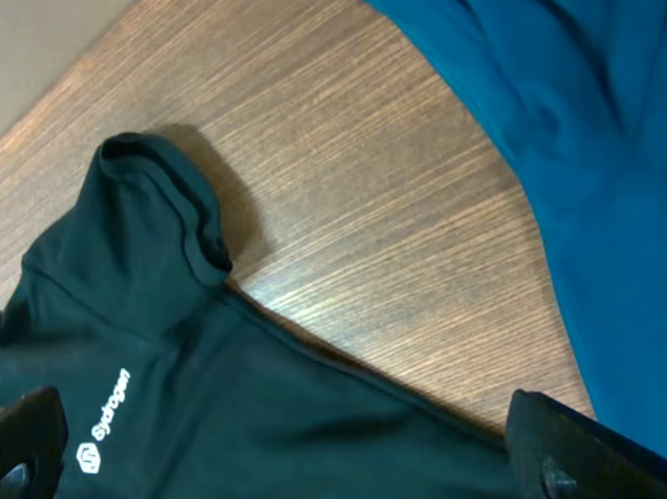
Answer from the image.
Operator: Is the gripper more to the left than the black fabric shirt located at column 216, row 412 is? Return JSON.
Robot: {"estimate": false}
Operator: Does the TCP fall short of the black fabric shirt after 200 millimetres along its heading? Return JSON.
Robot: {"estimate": false}
